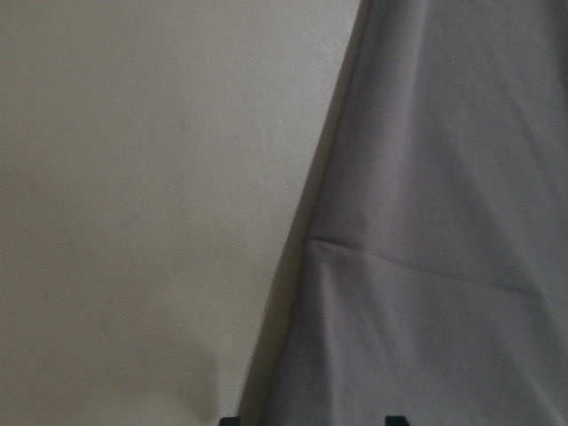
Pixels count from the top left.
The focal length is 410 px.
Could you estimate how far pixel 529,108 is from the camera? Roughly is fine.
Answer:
10 inches
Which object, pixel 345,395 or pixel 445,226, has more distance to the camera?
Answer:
pixel 445,226
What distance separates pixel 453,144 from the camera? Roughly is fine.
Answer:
9 inches
